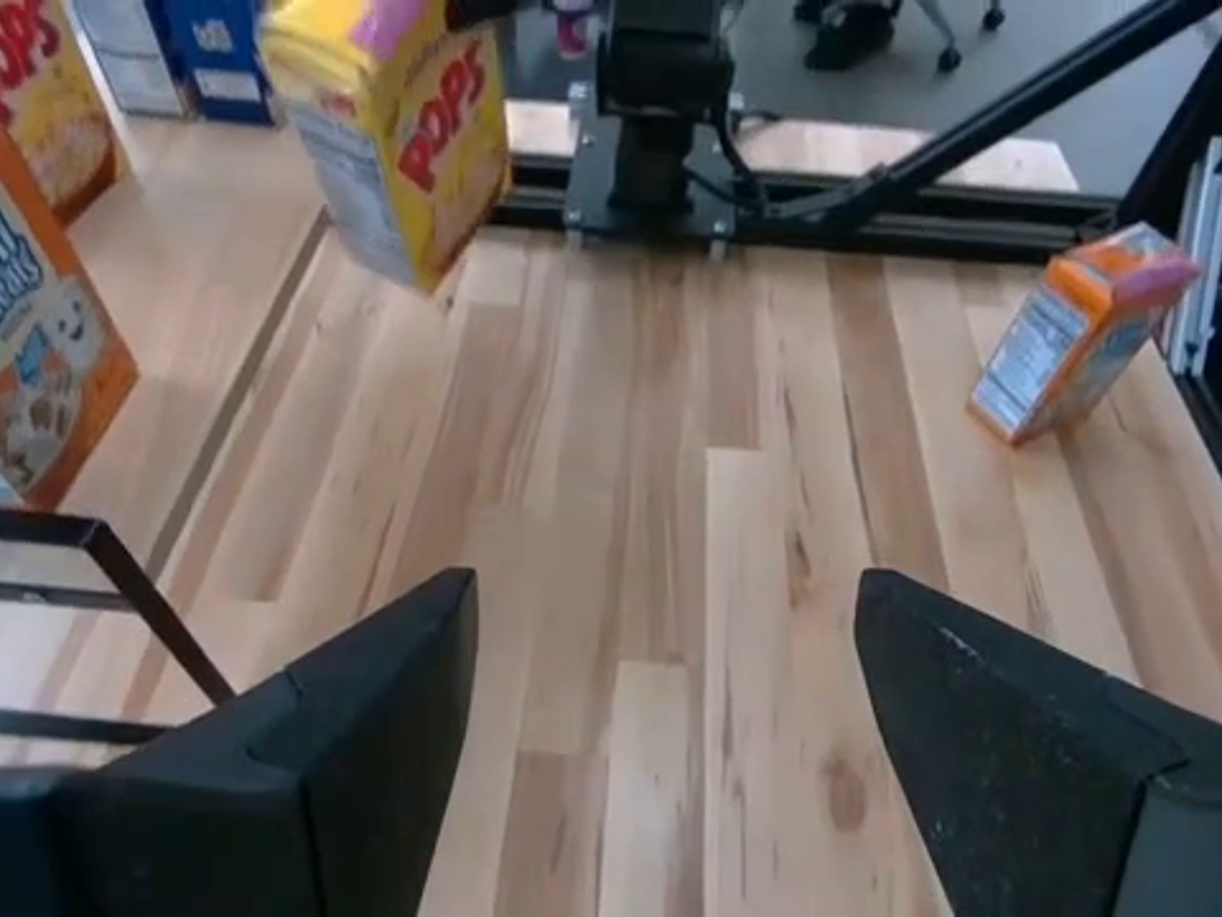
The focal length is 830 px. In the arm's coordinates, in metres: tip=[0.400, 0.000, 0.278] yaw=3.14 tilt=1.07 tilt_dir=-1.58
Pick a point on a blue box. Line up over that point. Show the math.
Blue box: pixel (227, 85)
Spot straight below the gripper: below the image
Gap right in the image ≈ -0.204 m
Gap up in the image ≈ 0.369 m
Image right, in the arm's axes = (cos(yaw), sin(yaw)) = (cos(3.14), sin(3.14)) = (-1.000, 0.002)
Image up, in the arm's axes = (-sin(yaw), cos(yaw)) = (-0.002, -1.000)
Move = gap right × image right + gap up × image up = -0.204 × (-1.000, 0.002) + 0.369 × (-0.002, -1.000) = (0.203, -0.369) m
Target = tip + move = (0.400, 0.000) + (0.203, -0.369) = (0.603, -0.369) m
Length of the move = √(0.203² + (-0.369)²) = 0.421 m
Lined up already (within 0.02 m)? 0.421 ≥ 0.02, so no
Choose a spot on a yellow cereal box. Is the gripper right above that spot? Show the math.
Yellow cereal box: pixel (385, 80)
Spot straight below the gripper: below the image
Gap right in the image ≈ -0.077 m
Gap up in the image ≈ 0.201 m
Image right, in the arm's axes = (cos(yaw), sin(yaw)) = (cos(3.14), sin(3.14)) = (-1.000, 0.002)
Image up, in the arm's axes = (-sin(yaw), cos(yaw)) = (-0.002, -1.000)
Move = gap right × image right + gap up × image up = -0.077 × (-1.000, 0.002) + 0.201 × (-0.002, -1.000) = (0.077, -0.201) m
Target = tip + move = (0.400, 0.000) + (0.077, -0.201) = (0.477, -0.201) m
Length of the move = √(0.077² + (-0.201)²) = 0.215 m
Lined up (within 0.02 m)? 0.215 ≥ 0.02, so no
